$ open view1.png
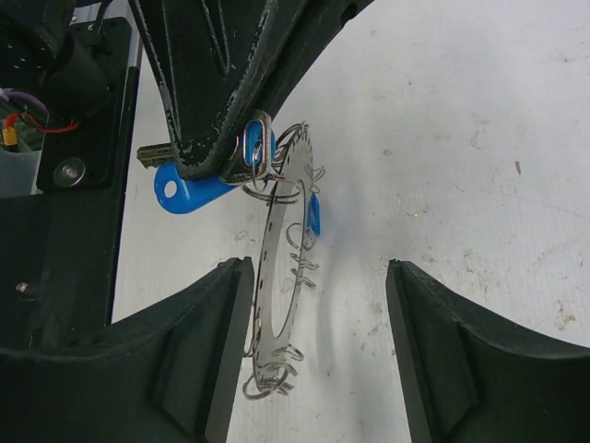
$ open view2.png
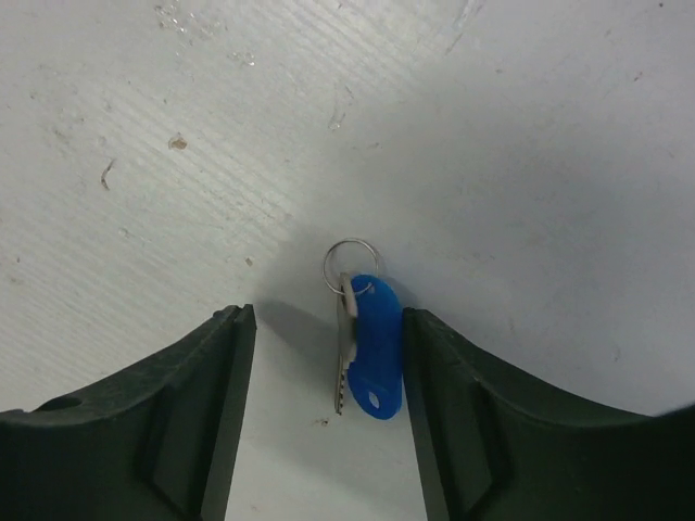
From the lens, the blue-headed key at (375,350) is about 15 centimeters away.
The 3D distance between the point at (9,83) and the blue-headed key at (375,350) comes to 14 centimeters.
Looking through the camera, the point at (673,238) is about 13 centimeters away.
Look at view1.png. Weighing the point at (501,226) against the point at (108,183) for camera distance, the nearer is the point at (501,226).
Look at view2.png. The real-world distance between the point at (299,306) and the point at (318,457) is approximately 6 centimeters.
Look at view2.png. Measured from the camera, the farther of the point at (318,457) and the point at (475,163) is the point at (318,457).
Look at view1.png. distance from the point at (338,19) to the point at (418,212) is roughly 21 centimeters
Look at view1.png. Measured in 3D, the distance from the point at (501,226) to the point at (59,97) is 39 centimeters.
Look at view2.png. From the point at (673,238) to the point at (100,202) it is 18 centimeters.
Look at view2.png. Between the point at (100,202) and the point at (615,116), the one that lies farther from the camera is the point at (100,202).
